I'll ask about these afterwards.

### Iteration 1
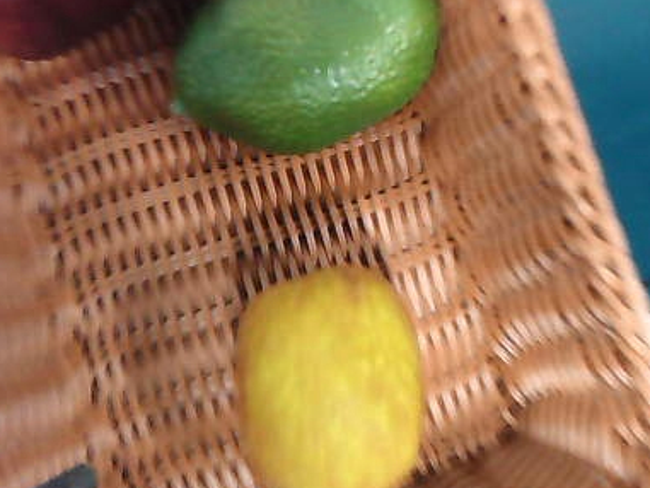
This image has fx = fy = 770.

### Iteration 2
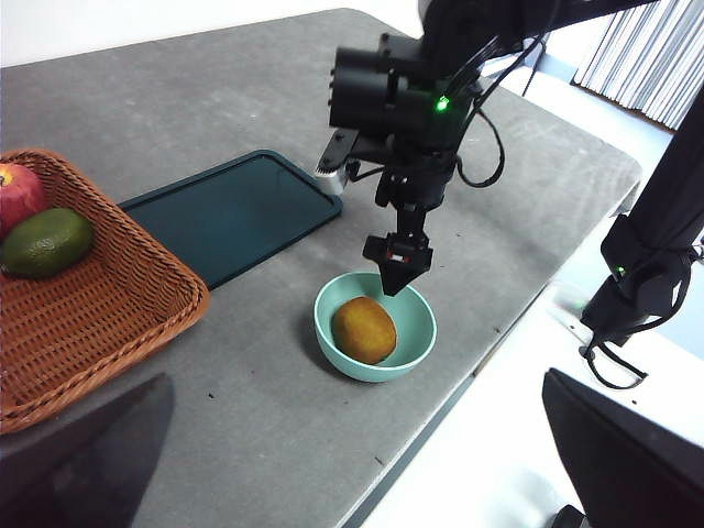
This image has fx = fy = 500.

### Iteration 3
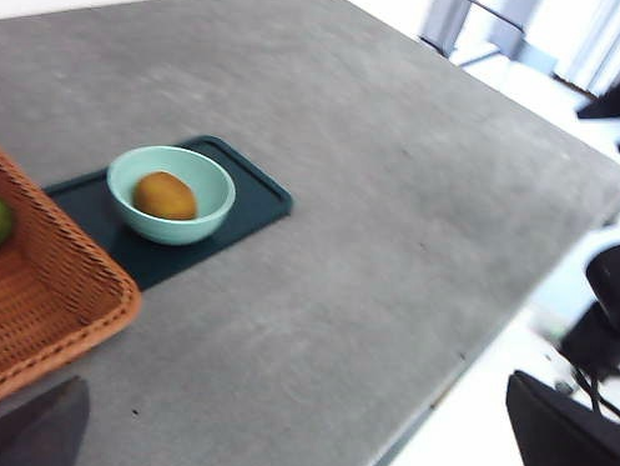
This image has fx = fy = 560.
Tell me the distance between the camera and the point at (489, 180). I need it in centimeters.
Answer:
roughly 84.0cm
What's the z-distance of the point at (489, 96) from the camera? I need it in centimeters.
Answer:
roughly 105.2cm
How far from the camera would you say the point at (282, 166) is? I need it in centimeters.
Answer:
roughly 73.1cm
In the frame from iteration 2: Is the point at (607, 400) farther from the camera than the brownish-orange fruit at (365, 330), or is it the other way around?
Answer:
the brownish-orange fruit at (365, 330)
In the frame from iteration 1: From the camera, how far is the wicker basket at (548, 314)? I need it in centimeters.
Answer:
roughly 22.8cm
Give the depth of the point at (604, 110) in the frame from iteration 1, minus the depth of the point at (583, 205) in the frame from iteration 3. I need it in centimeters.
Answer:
-57.3cm
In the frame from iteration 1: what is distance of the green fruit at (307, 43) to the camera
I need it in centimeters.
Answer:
roughly 22.0cm
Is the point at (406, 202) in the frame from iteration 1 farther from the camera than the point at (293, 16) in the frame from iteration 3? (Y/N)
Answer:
N
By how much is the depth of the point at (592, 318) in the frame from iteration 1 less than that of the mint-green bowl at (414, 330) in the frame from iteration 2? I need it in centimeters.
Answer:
29.4cm
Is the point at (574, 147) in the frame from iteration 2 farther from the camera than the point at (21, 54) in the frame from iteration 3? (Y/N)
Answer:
Y
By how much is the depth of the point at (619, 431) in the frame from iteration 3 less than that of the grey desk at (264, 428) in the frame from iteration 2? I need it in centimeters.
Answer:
33.9cm
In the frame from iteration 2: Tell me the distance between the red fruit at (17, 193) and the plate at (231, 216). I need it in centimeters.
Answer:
roughly 21.7cm
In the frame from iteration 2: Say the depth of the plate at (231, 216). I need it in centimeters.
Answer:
roughly 61.0cm
